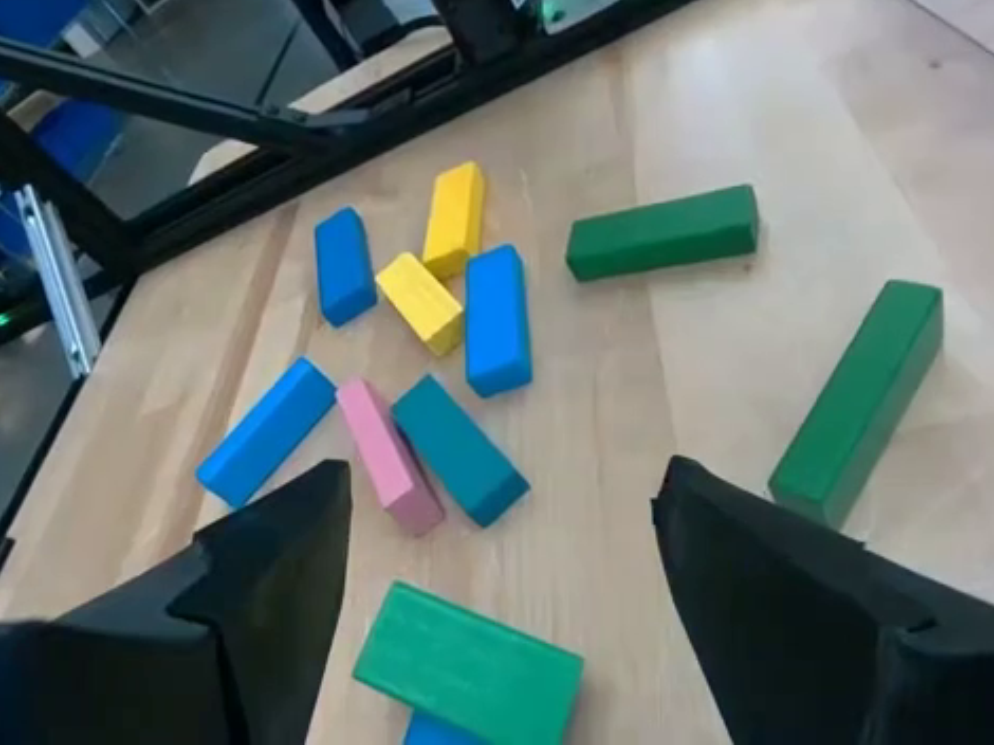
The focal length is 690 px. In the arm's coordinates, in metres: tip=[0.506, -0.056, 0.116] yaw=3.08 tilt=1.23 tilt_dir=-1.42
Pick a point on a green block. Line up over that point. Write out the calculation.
Green block: at (466, 659)
Spot straight below the gripper: (712, 714)
Error right in the image ≈ -0.056 m
Error up in the image ≈ 0.016 m
Image right, in the arm's axes = (cos(yaw), sin(yaw)) = (cos(3.08), sin(3.08)) = (-0.998, 0.062)
Image up, in the arm's axes = (-sin(yaw), cos(yaw)) = (-0.062, -0.998)
Move = error right × image right + error up × image up = -0.056 × (-0.998, 0.062) + 0.016 × (-0.062, -0.998) = (0.055, -0.019) m
Goal = tip + move = (0.506, -0.056) + (0.055, -0.019) = (0.561, -0.075) m
Distance to move = √(0.055² + (-0.019)²) = 0.058 m
Lined up before moving (within 0.02 m)? 0.058 ≥ 0.02, so no
